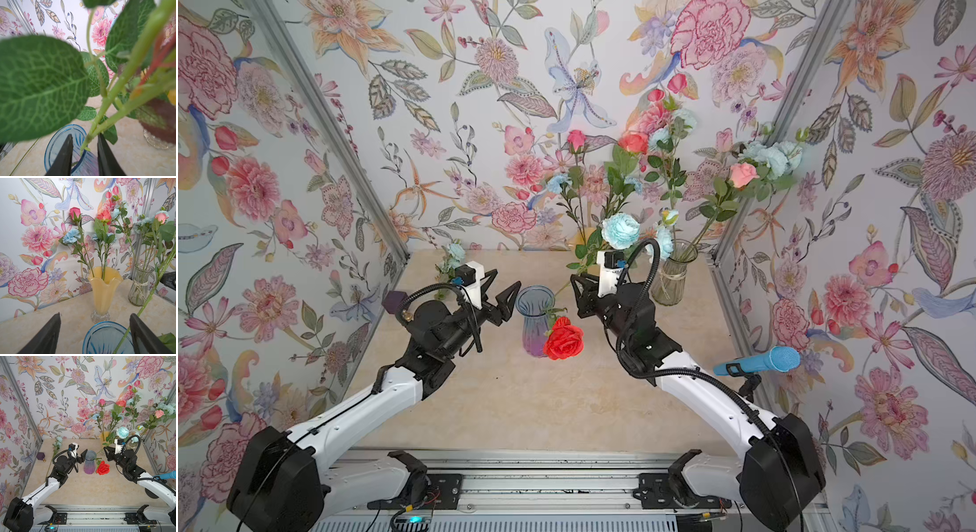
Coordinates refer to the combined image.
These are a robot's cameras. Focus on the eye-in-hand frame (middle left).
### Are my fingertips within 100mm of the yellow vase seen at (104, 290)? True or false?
false

